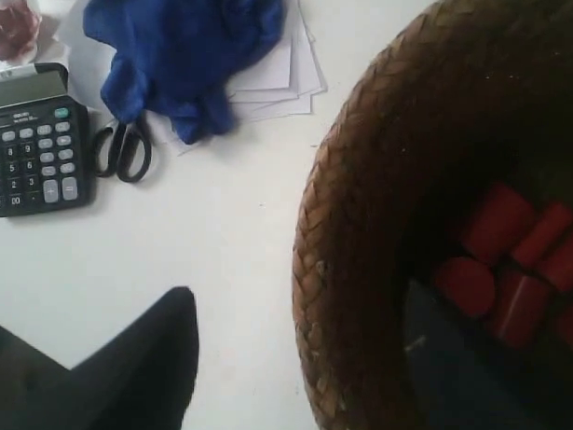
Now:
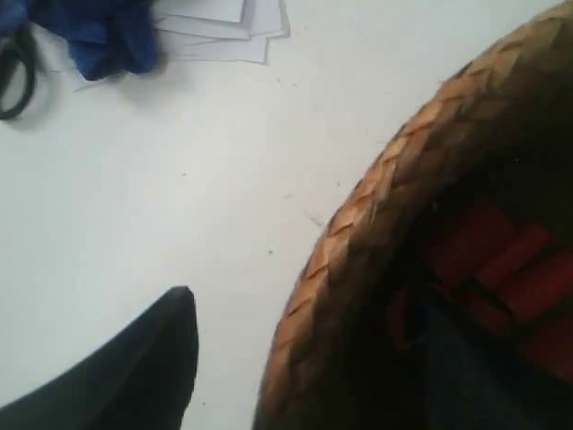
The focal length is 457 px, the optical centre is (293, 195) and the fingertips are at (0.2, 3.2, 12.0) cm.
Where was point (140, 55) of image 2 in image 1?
[220, 121]
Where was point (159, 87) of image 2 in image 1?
[237, 143]
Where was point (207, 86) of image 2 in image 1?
[271, 137]
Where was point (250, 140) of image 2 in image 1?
[306, 172]
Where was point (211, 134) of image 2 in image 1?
[277, 172]
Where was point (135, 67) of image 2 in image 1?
[217, 130]
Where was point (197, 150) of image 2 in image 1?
[268, 185]
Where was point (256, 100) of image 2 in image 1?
[308, 141]
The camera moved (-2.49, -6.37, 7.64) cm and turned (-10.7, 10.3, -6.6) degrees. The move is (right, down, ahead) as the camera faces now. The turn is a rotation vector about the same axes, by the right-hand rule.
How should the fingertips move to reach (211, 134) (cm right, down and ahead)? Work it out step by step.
Same point in image 1: (277, 172)
Lens distortion: small
Without the rotation = (277, 172) rotated by (10.7, -10.3, 6.6) degrees = (200, 76)
Shift in y = 76 - 134 = -58 px
Pixels from centre = 76 - 195 = -119 px
Depth = (focal length * move down - pixels from centre * move ahead) / shift = (457 * (-6.37) - (-119) * 7.64) / (-58) = (-2911.09 - (-909.16)) / (-58) = -2001.93 / (-58) = 34.5 cm
Right of the camera = (x - centre x) * depth / focal length = (211 - 293) * 34.5 / 457 = -6.2 cm
Down from the camera = (y - centre y) * depth / focal length = (134 - 195) * 34.5 / 457 = -4.6 cm
Offset = (right, down, depth) - fingertips = (-6.2, -4.6, 34.5) - (0.2, 3.2, 12.0) = (-6.4, -7.8, 22.5) cm
Would closing now pinch that exact spot? no
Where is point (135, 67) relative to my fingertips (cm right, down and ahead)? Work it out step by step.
Same point in image 1: (217, 130)
Lens distortion: small
Without the rotation = (217, 130) rotated by (10.7, -10.3, 6.6) degrees = (137, 20)
Shift in y = 20 - 67 = -47 px
Pixels from centre = 20 - 195 = -175 px
Depth = (focal length * move down - pixels from centre * move ahead) / shift = (457 * (-6.37) - (-175) * 7.64) / (-47) = (-2911.09 - (-1337)) / (-47) = -1574.09 / (-47) = 33.5 cm
Right of the camera ≈ -11.4 cm
Down from the camera ≈ -9.3 cm
Offset = (right, down, depth) - fingertips = (-11.4, -9.3, 33.5) - (0.2, 3.2, 12.0) = (-11.6, -12.5, 21.5) cm
Would closing now pinch that exact spot? no
